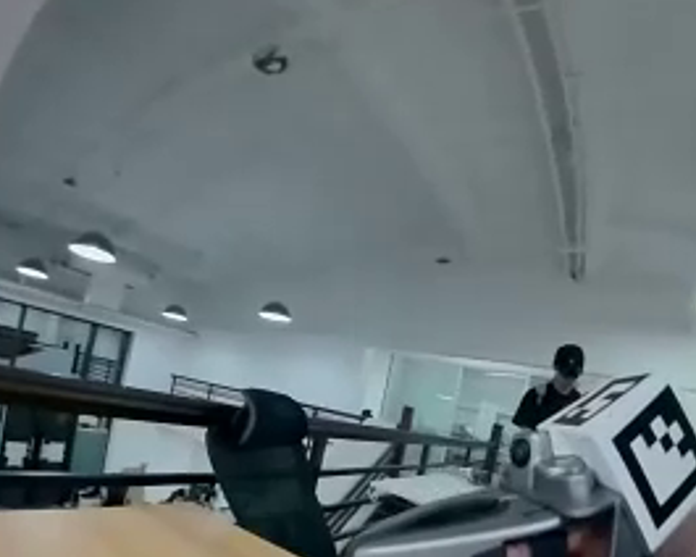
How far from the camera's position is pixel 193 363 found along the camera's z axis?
5644mm

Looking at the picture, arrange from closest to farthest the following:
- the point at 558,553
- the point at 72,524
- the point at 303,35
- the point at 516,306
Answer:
the point at 558,553
the point at 72,524
the point at 303,35
the point at 516,306

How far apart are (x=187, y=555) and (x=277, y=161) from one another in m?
4.040

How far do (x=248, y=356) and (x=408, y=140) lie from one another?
3880 mm

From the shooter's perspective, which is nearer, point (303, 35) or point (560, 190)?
point (303, 35)

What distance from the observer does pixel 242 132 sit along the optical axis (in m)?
3.779

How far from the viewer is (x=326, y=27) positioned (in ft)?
8.716

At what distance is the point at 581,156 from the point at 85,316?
6571 mm

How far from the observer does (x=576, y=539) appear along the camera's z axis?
16.4 centimetres

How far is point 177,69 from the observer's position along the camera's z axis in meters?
3.027

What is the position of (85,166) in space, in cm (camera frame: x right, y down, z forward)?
(-313.0, -154.1, 432.4)

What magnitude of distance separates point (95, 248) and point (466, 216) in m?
4.125

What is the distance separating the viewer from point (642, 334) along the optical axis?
4.588 meters

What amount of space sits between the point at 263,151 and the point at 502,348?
4066 millimetres

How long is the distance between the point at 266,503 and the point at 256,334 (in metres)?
5.332

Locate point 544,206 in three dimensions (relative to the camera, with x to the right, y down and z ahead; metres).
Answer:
(2.054, -0.808, 4.171)

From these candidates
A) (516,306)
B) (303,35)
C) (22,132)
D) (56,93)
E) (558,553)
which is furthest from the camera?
(516,306)

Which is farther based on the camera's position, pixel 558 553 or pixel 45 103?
pixel 45 103

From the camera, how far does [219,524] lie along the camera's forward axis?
77.8 cm

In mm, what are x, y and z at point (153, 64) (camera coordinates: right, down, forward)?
(-1482, -1824, 2951)

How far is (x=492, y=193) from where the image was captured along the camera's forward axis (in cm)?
418.6

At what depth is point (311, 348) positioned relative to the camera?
614.1cm

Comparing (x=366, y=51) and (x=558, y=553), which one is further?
(x=366, y=51)
